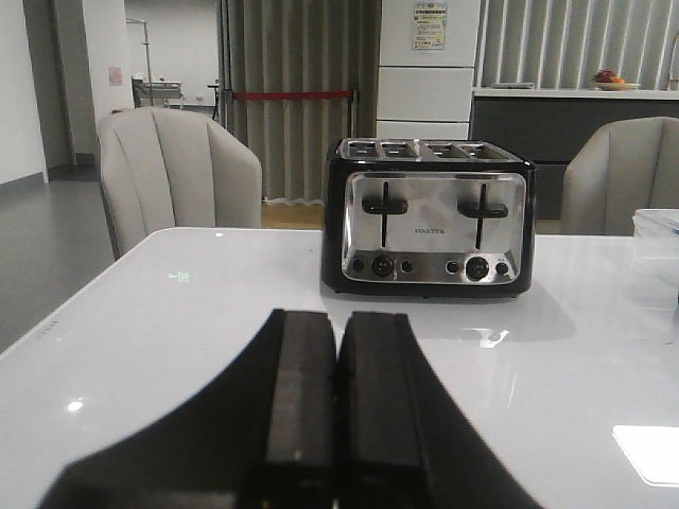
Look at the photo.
By my estimate, the spot at (102,457) is 6 cm from the camera.
The real-world distance between the spot at (519,192) and the spot at (102,457) is approximately 60 cm.
In this photo, of the spot at (519,192) and the spot at (115,451), the one closer to the camera is the spot at (115,451).
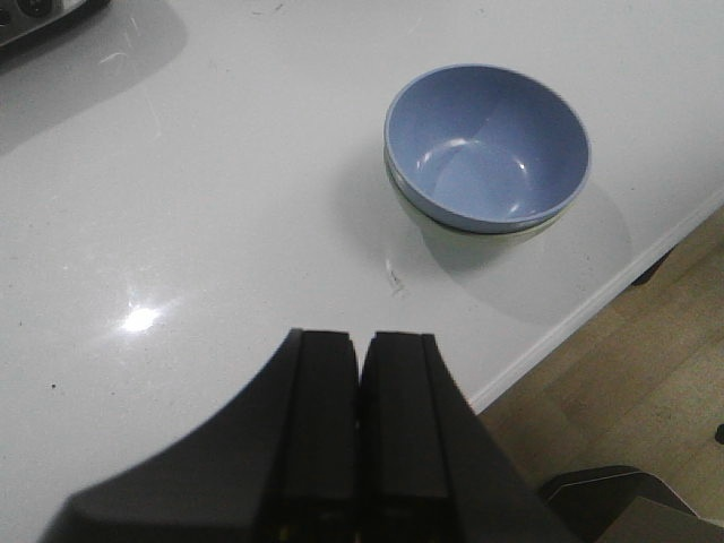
By my estimate, the spot at (171,474) is 7 cm from the camera.
The real-world distance between the spot at (20,120) and the spot at (147,41) is approximately 13 cm.
In this photo, of the spot at (213,503) and the spot at (93,178), the one closer to the camera is the spot at (213,503).
